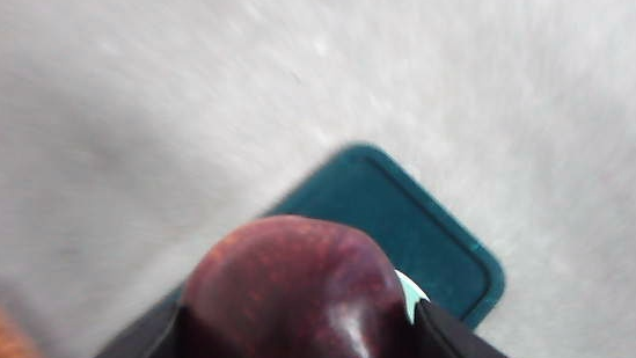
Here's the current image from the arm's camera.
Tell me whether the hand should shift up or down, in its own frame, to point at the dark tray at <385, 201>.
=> down
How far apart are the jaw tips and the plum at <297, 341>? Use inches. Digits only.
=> 0.8
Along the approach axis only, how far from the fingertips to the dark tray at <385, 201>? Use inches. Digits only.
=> 11.1
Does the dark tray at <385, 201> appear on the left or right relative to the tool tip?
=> right
